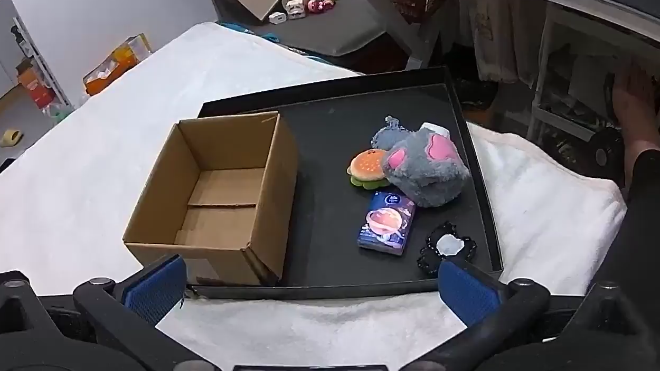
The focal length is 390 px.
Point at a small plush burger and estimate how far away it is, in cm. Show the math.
Pixel: (366, 168)
Endpoints: (365, 150), (368, 189)
Span in pixels = sqrt((368 - 365)^2 + (189 - 150)^2) = 39 px
Physical span ≈ 4.9 cm
Depth = focal length * physical span / span in pixels = 390 * 4.9 / 39 = 49.0 cm
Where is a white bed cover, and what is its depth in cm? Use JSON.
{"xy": [55, 215], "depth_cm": 59.2}
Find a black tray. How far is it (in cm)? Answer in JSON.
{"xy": [333, 120], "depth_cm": 58.7}
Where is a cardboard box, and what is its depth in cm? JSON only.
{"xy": [216, 196], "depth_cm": 52.0}
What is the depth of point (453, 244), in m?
0.39
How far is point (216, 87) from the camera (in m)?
0.74
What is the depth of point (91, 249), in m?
0.51
